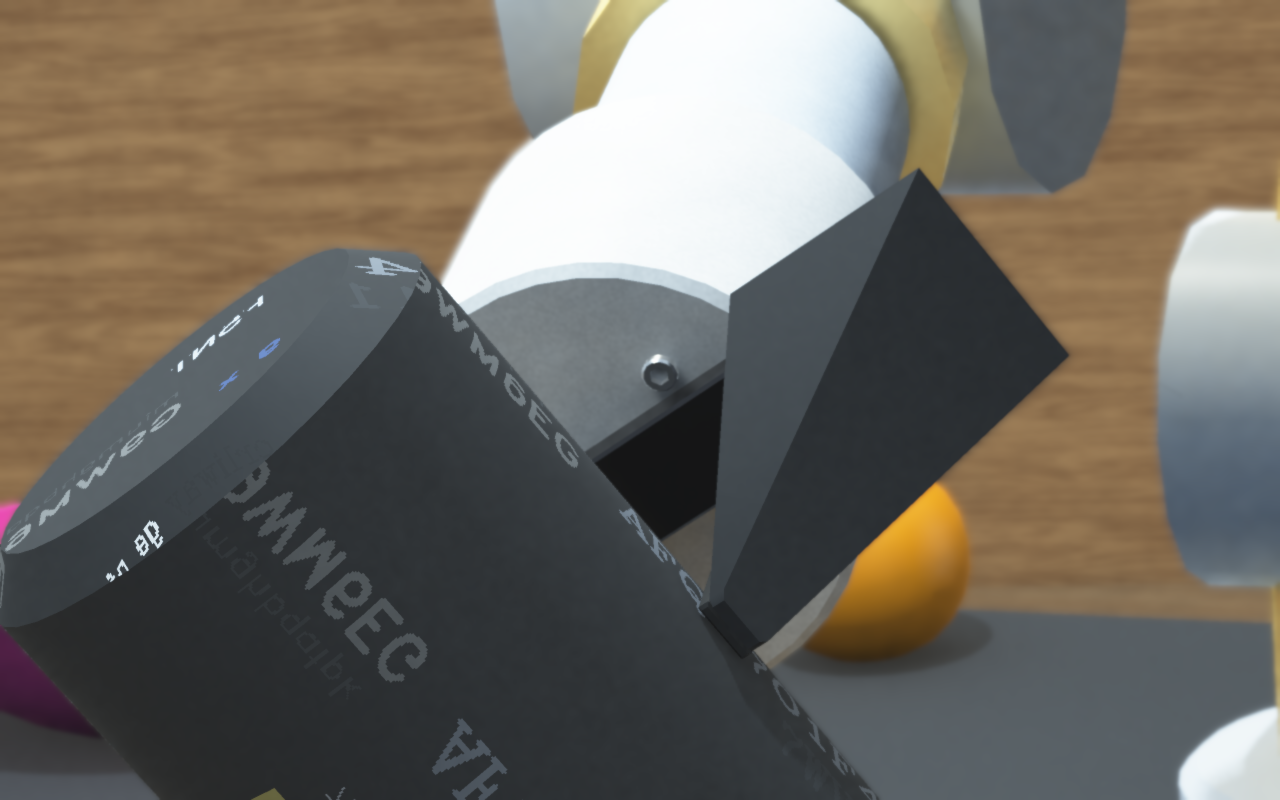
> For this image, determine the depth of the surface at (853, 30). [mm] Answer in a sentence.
The estimated depth of the surface at (853, 30) from the camera is 677 mm.
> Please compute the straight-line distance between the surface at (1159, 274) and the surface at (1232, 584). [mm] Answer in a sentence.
The 3D distance between the surface at (1159, 274) and the surface at (1232, 584) comes to 3384 mm.
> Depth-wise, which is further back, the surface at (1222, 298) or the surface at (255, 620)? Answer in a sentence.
Of the surface at (1222, 298) and the surface at (255, 620), the more distant from the viewpoint is the surface at (1222, 298).
